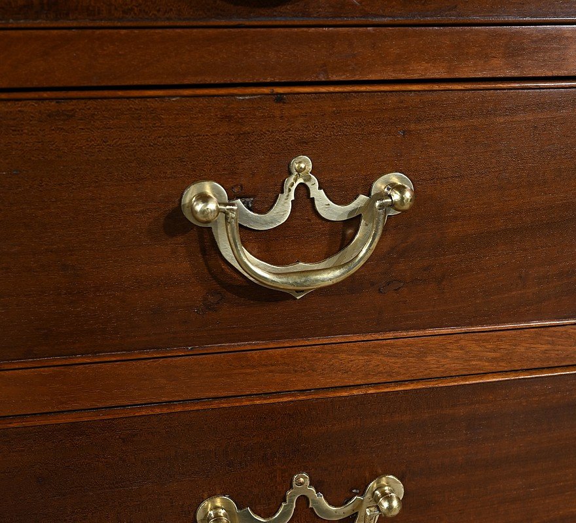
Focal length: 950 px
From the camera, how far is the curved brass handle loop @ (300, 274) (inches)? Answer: From the lens, the curved brass handle loop @ (300, 274) is about 17.9 inches away.
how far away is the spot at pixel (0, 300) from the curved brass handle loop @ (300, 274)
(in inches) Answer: The distance of the curved brass handle loop @ (300, 274) from the spot at pixel (0, 300) is about 5.5 inches.
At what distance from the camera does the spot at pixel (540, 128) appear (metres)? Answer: Along the camera's viewing axis, the spot at pixel (540, 128) is 0.466 metres out.
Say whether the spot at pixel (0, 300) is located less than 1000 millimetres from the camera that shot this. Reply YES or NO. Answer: YES
